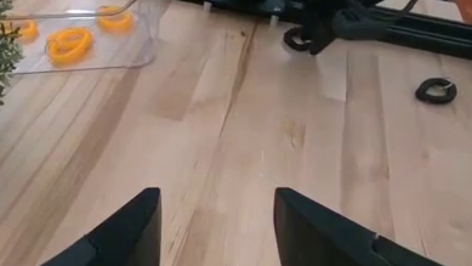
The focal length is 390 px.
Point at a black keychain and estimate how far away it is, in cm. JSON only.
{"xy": [443, 85], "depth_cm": 51.9}
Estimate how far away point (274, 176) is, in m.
0.41
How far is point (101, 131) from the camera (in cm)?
43.3
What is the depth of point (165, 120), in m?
0.45
